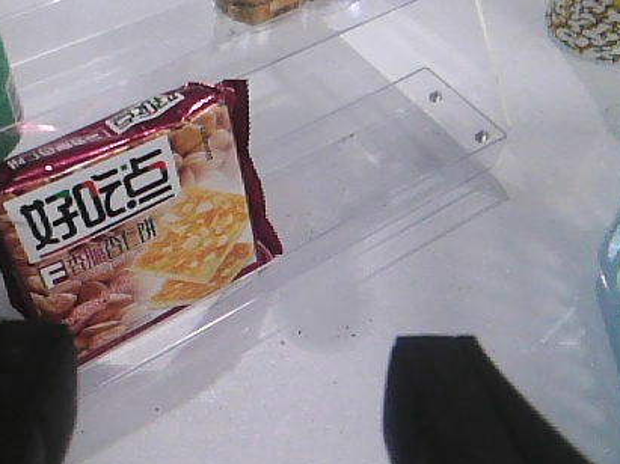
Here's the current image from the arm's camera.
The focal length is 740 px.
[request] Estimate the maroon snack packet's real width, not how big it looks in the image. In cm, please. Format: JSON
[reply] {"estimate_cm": 13.3}
